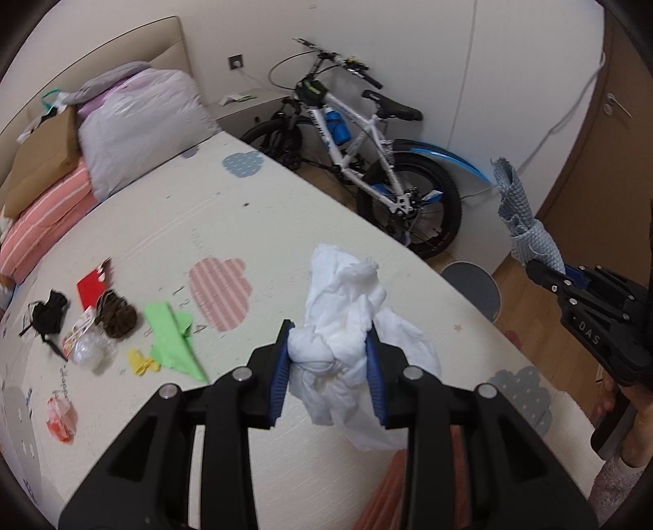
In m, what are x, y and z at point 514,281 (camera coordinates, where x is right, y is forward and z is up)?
(0.869, 0.937, -0.080)

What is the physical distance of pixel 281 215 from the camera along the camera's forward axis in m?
0.48

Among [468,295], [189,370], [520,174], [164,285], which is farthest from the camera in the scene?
[468,295]

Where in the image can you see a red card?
(92, 285)

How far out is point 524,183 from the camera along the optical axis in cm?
58.0

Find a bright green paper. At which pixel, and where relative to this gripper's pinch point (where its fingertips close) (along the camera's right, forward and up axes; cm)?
(176, 343), offset (-22.9, 18.3, -8.3)

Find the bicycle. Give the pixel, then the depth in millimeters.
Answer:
(359, 151), 958 millimeters

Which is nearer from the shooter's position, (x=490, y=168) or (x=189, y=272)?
(x=189, y=272)

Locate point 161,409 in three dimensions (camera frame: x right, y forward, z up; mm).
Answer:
(-50, 53, -43)

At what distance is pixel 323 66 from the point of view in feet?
2.85

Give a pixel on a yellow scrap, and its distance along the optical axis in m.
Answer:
[143,361], 0.298 m

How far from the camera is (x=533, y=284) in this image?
36.39 inches

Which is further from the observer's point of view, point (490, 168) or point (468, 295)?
point (468, 295)

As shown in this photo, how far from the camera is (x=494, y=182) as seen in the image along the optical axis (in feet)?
2.22

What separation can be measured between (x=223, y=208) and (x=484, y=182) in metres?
0.81

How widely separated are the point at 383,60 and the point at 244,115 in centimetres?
68.7

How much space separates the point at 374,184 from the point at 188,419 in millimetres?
976

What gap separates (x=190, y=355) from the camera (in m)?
0.30

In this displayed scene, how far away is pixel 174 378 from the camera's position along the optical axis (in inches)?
11.46

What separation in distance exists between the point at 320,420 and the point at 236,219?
45.2 centimetres

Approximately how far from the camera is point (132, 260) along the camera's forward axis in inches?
16.81

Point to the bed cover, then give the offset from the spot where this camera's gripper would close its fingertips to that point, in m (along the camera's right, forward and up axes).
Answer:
[245, 228], offset (-0.161, 0.334, 0.104)

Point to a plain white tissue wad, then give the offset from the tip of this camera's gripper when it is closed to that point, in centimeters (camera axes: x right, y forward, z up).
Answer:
(347, 326), offset (0.8, -2.7, 0.9)
